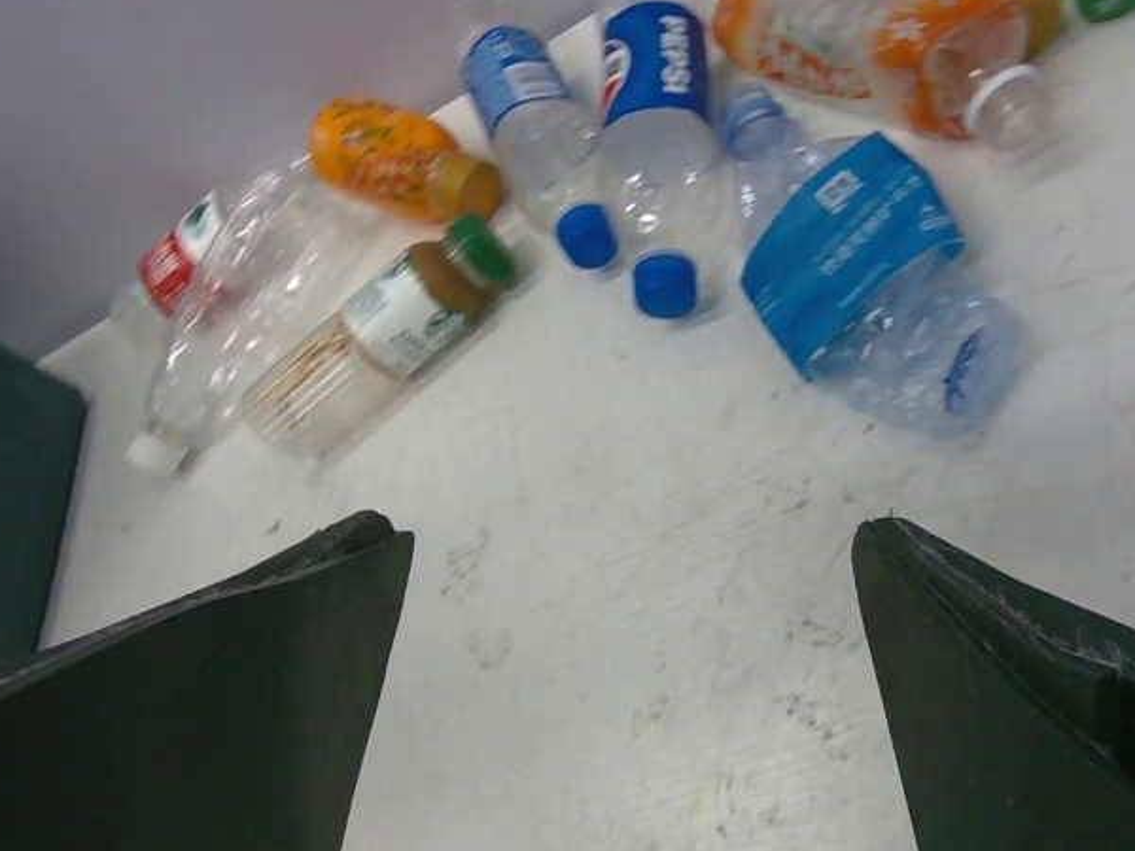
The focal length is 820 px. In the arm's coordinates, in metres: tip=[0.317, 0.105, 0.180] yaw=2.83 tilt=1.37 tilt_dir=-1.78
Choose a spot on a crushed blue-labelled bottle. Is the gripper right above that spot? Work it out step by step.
Crushed blue-labelled bottle: pixel (871, 261)
Spot straight below the gripper: (872, 685)
Gap right in the picture: about 0.028 m
Gap up in the picture: about 0.151 m
Picture right, in the arm's axes = (cos(yaw), sin(yaw)) = (cos(2.83), sin(2.83)) = (-0.952, 0.307)
Picture up, in the arm's axes = (-sin(yaw), cos(yaw)) = (-0.307, -0.952)
Move = gap right * picture right + gap up * picture up = 0.028 * (-0.952, 0.307) + 0.151 * (-0.307, -0.952) = (-0.073, -0.135) m
New position = tip + move = (0.317, 0.105) + (-0.073, -0.135) = (0.244, -0.030) m
Length of the move = sqrt((-0.073)^2 + (-0.135)^2) = 0.153 m
Lined up (within 0.02 m)? 0.153 >= 0.02, so no
